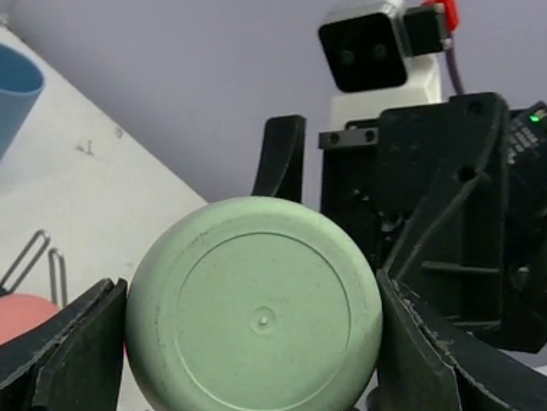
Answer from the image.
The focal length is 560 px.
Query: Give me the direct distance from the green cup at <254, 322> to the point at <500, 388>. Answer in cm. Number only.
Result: 6.0
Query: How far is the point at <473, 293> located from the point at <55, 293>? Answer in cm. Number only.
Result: 42.2
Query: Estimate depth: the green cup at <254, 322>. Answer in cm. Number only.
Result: 12.4
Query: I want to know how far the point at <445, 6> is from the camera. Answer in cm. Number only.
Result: 27.7
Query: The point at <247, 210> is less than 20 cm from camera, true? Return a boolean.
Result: true
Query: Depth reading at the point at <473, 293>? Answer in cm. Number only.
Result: 22.9
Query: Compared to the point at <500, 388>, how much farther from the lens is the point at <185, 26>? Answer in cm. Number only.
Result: 71.2
